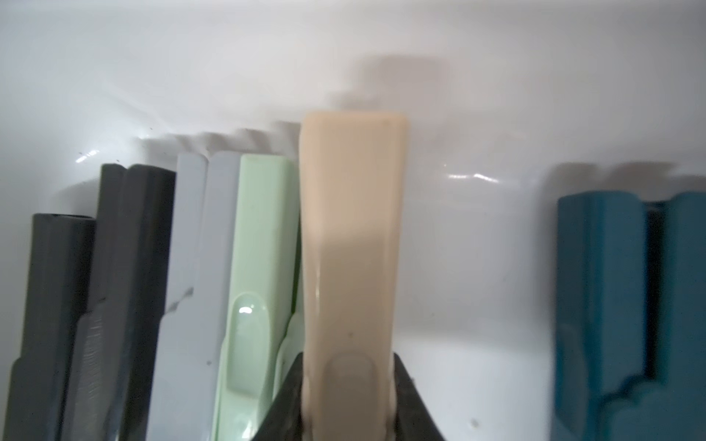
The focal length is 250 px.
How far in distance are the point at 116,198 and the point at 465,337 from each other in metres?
0.167

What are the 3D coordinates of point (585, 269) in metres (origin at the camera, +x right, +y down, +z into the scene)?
(0.084, 0.015, 0.085)

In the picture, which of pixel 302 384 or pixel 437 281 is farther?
pixel 437 281

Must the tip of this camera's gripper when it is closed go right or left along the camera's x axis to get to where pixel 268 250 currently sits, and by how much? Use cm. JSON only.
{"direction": "left", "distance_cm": 2.8}

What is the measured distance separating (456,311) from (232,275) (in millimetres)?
95

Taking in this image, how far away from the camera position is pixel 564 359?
0.307 feet

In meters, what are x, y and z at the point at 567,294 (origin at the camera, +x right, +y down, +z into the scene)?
(0.084, 0.025, 0.092)

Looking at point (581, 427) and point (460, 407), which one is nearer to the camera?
point (581, 427)

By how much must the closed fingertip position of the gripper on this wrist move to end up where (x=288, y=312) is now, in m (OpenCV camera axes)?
(-0.022, -0.018, 0.002)

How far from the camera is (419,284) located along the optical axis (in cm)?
11.2

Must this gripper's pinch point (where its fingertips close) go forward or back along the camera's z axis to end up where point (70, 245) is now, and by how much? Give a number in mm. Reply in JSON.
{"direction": "forward", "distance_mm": 18}

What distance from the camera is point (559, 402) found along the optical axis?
9.6cm

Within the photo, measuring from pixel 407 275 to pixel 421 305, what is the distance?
14 millimetres

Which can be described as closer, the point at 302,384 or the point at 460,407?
the point at 302,384

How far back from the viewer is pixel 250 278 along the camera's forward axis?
0.090m

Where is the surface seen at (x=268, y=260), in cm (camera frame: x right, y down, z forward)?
(-2.7, 1.3, 9.0)

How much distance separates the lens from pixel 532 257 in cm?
10.5

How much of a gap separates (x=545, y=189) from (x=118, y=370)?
0.645ft

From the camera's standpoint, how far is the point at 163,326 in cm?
10.2

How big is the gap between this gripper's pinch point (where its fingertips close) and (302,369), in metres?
0.021

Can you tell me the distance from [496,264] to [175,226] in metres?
0.139

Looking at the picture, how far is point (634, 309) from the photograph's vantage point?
0.081 meters

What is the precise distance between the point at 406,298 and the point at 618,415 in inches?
2.87

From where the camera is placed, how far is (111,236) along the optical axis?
110 millimetres

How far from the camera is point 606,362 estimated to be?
0.269 ft
